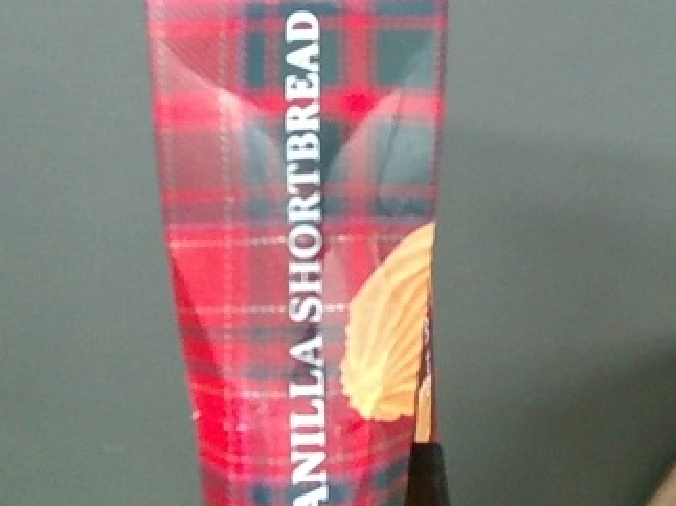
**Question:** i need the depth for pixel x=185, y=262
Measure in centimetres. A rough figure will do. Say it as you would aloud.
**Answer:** ten centimetres

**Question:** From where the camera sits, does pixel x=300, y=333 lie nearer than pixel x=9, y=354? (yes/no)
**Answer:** yes

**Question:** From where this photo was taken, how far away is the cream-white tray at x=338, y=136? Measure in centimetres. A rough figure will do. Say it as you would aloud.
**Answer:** no cream-white tray in this image

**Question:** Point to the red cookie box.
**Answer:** x=304, y=226

